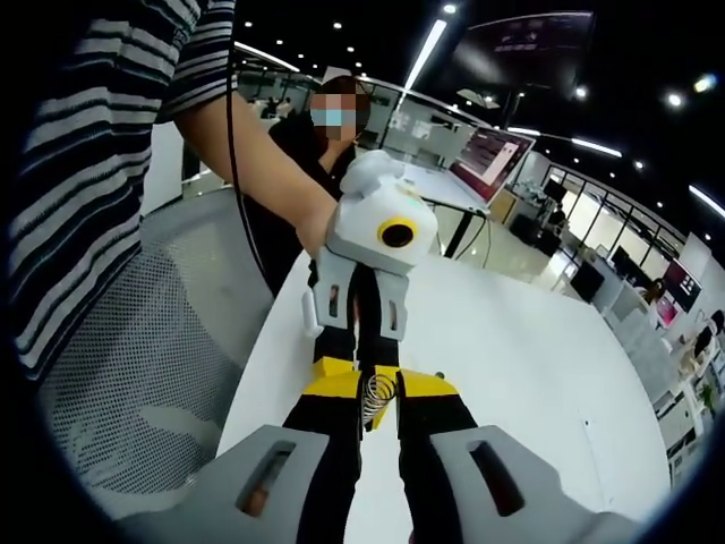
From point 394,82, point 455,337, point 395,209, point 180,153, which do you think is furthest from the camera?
point 394,82

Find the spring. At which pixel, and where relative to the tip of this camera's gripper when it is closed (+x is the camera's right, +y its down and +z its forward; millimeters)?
(382, 391), offset (3, 20, 22)

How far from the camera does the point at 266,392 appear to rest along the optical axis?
224 mm

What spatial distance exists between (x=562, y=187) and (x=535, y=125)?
173.3cm

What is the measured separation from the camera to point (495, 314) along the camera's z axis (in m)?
0.482

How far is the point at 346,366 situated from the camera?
0.483ft

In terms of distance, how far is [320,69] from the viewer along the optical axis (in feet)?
13.634

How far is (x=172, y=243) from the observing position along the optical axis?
0.175m

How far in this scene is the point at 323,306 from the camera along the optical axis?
16.3 centimetres

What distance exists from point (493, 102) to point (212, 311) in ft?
19.960

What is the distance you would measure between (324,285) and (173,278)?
0.531 feet

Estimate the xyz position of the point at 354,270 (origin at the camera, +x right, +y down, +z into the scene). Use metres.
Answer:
(-0.014, 0.000, 0.191)

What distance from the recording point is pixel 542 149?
4.436 metres

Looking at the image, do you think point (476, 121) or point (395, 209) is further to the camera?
point (476, 121)

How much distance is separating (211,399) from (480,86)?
19.158 feet

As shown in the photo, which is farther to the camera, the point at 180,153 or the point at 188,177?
the point at 188,177

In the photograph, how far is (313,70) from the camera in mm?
4153

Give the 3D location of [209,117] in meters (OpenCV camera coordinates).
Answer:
(-0.179, -0.168, 0.179)
